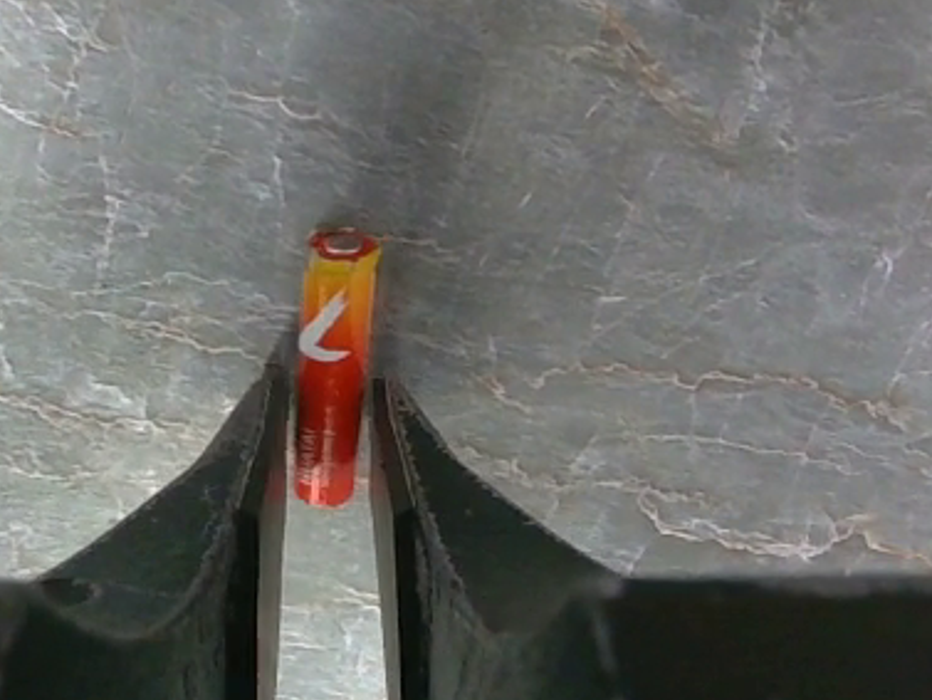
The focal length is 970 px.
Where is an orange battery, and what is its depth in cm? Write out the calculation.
Location: (339, 270)
Opposite edges: (298, 363), (366, 370)
Apparent size = √((366 − 298)² + (370 − 363)²) = 68 px
Real size ≈ 1.0 cm
Depth = focal length × real size / apparent size = 970 × 1.0 / 68 = 14.3 cm
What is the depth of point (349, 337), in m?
0.139
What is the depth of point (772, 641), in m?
0.033
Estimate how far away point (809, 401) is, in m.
0.160
